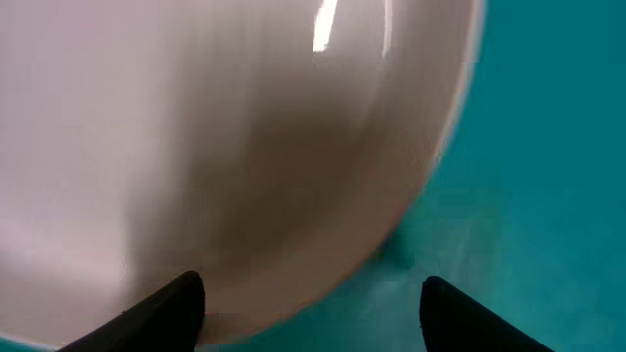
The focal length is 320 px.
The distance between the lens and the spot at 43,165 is ten centimetres.
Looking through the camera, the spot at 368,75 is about nine centimetres away.
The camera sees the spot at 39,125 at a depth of ten centimetres.
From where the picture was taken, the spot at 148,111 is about ten centimetres away.
